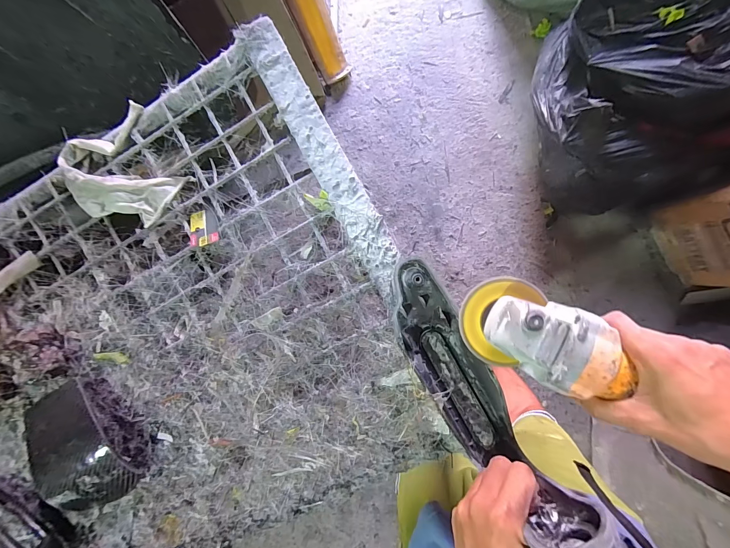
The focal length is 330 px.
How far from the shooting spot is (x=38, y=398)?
1.677 feet

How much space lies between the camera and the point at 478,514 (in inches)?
9.92

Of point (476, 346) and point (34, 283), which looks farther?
point (34, 283)

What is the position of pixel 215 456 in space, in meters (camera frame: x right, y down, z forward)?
(-0.219, 0.267, 0.482)

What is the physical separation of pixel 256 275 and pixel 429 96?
112.9 centimetres

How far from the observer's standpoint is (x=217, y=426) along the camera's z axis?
47.6 cm

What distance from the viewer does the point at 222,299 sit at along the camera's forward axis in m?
0.47

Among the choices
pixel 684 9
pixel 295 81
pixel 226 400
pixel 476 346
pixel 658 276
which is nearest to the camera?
pixel 476 346

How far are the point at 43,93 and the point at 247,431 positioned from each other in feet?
3.81

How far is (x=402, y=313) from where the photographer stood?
0.39 meters

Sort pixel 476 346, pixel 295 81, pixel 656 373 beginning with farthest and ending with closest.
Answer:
pixel 295 81 → pixel 476 346 → pixel 656 373

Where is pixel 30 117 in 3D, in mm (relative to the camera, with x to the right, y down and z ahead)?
(-1029, -481, 1010)

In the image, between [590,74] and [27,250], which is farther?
[590,74]

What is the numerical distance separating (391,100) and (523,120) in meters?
0.50

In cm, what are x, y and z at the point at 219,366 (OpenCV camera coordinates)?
(-21.1, 13.4, 47.5)

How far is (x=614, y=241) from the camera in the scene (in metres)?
1.22

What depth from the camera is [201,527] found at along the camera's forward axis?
487 millimetres

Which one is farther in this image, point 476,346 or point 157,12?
point 157,12

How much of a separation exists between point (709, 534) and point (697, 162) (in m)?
1.04

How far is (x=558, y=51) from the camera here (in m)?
0.96

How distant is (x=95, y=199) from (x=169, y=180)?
0.11m

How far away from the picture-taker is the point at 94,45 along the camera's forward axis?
0.86 m

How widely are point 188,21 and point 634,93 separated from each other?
1.24 metres
